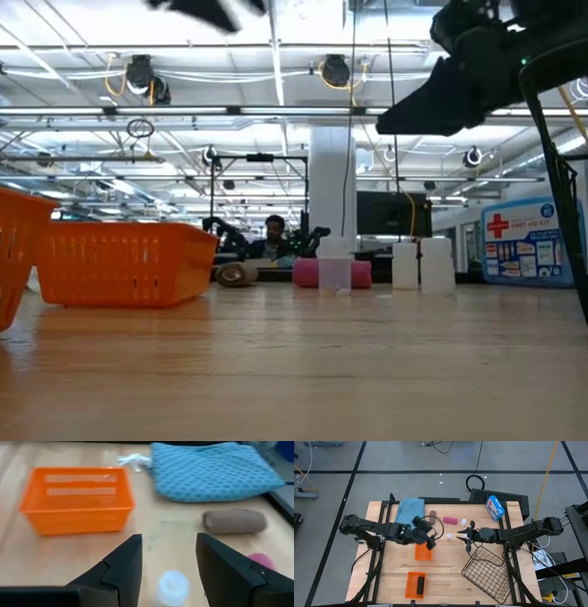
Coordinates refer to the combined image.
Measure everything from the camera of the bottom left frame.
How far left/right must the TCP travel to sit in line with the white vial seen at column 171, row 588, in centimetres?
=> 1.3 cm to the right, roughly.
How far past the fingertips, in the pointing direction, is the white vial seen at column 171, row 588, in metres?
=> That'd be 0.073 m.
